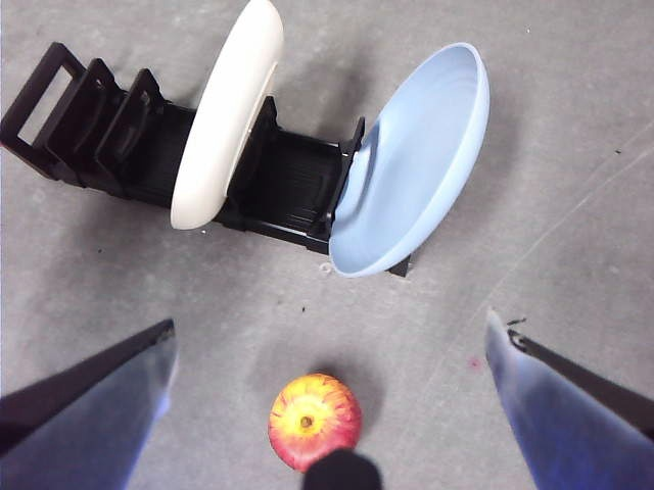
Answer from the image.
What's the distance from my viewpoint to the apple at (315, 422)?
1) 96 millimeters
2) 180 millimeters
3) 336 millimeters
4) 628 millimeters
3
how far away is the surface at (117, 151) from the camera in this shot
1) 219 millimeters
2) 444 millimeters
2
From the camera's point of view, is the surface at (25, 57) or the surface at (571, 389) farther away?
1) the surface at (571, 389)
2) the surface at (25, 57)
2
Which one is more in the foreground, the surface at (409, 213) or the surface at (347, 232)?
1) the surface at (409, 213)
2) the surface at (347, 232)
1
